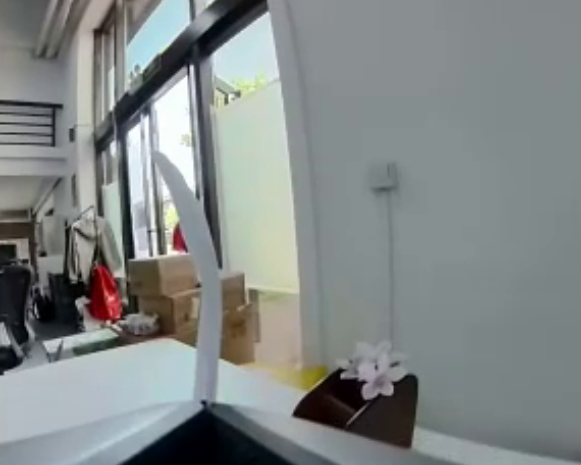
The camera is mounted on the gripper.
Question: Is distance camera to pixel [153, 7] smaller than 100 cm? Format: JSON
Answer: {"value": false}

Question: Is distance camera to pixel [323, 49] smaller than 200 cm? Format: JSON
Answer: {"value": true}

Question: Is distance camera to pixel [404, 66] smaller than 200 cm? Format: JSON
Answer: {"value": true}

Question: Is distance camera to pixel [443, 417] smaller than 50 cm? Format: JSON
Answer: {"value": false}

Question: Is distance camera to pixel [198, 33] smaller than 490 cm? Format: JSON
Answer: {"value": true}

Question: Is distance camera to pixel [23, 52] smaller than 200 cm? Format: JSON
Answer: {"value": false}

